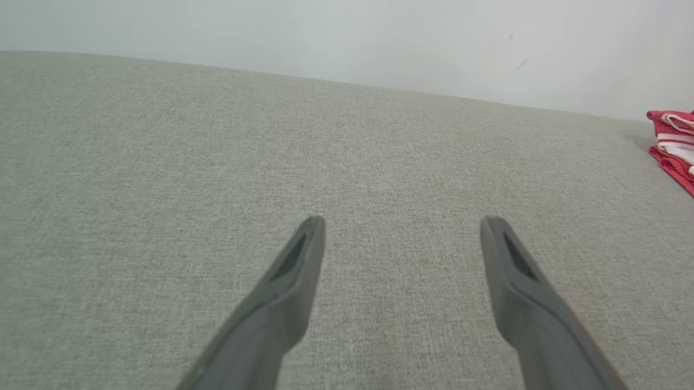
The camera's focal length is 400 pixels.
closest to lens, pixel (x=364, y=376) or pixel (x=51, y=207): pixel (x=364, y=376)
depth to pixel (x=220, y=235) (centimetres): 19.4
foreground pick, pixel (x=71, y=131) vs pixel (x=40, y=260): pixel (x=40, y=260)
pixel (x=356, y=241) camera depth (centimetres): 19.7
pixel (x=410, y=87) depth (from camera) (centimetres): 54.3
